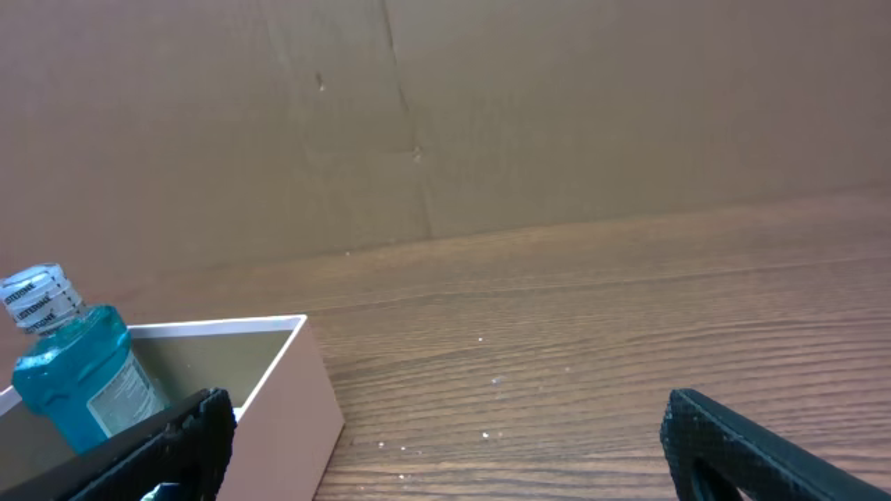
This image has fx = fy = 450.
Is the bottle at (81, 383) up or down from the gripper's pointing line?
It's down in the gripper's frame.
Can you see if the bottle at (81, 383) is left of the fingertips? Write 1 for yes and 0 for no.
1
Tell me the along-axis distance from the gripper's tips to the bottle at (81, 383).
The bottle at (81, 383): 13.6 centimetres.
